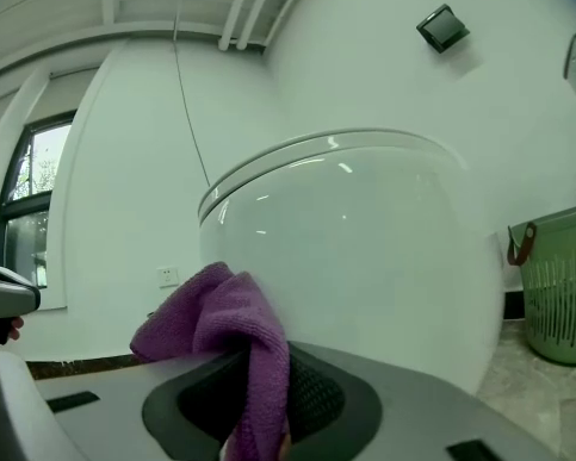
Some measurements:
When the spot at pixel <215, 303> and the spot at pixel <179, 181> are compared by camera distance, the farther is the spot at pixel <179, 181>.
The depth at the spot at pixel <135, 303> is 590 mm.
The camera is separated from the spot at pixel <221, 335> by 88 mm.
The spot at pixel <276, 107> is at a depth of 1411 mm.
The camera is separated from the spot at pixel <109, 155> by 678 mm.
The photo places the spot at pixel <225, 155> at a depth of 1026 mm.
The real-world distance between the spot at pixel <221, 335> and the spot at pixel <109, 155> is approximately 1203 mm.
